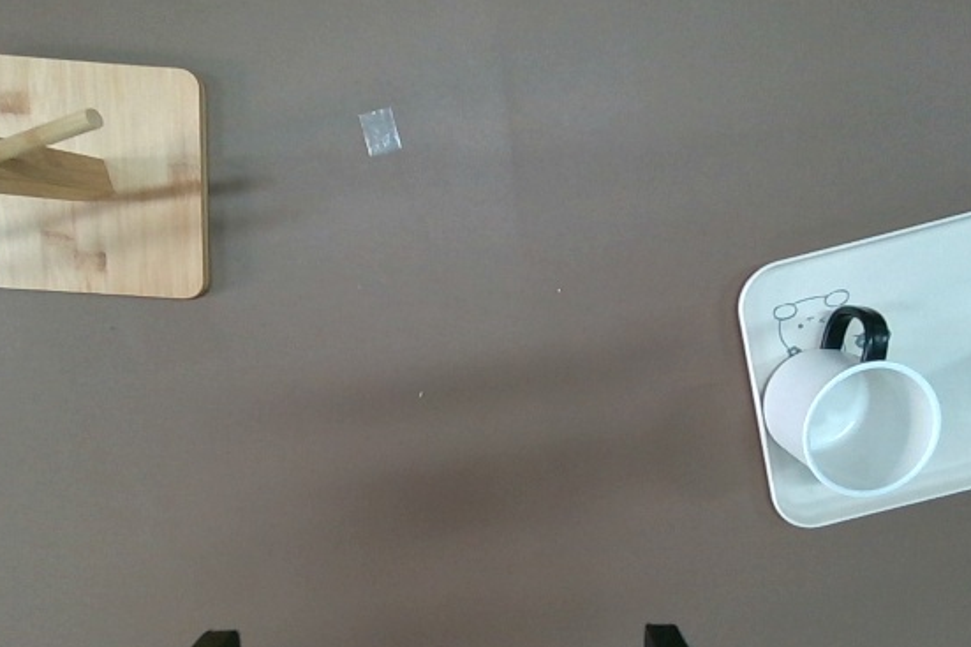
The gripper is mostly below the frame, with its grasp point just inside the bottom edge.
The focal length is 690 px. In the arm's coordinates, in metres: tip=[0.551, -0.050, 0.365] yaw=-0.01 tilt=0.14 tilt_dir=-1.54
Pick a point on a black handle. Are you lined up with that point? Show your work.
Black handle: pixel (878, 334)
Spot straight below the gripper: (473, 357)
Gap right in the picture ≈ 0.272 m
Gap up in the picture ≈ 0.023 m
Picture right, in the arm's axes = (cos(yaw), sin(yaw)) = (cos(-0.01), sin(-0.01)) = (1.000, -0.010)
Picture up, in the arm's axes = (-sin(yaw), cos(yaw)) = (0.010, 1.000)
Move = gap right × picture right + gap up × picture up = 0.272 × (1.000, -0.010) + 0.023 × (0.010, 1.000) = (0.272, 0.020) m
Goal = tip + move = (0.551, -0.050) + (0.272, 0.020) = (0.823, -0.030) m
Length of the move = √(0.272² + 0.020²) = 0.273 m
Lined up (within 0.02 m)? 0.273 ≥ 0.02, so no
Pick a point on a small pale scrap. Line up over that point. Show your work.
Small pale scrap: pixel (381, 131)
Spot straight below the gripper: (473, 357)
Gap right in the picture ≈ -0.061 m
Gap up in the picture ≈ 0.166 m
Picture right, in the arm's axes = (cos(yaw), sin(yaw)) = (cos(-0.01), sin(-0.01)) = (1.000, -0.010)
Picture up, in the arm's axes = (-sin(yaw), cos(yaw)) = (0.010, 1.000)
Move = gap right × picture right + gap up × picture up = -0.061 × (1.000, -0.010) + 0.166 × (0.010, 1.000) = (-0.059, 0.167) m
Goal = tip + move = (0.551, -0.050) + (-0.059, 0.167) = (0.492, 0.117) m
Length of the move = √((-0.059)² + 0.167²) = 0.177 m
Lined up before the move (within 0.02 m)? 0.177 ≥ 0.02, so no
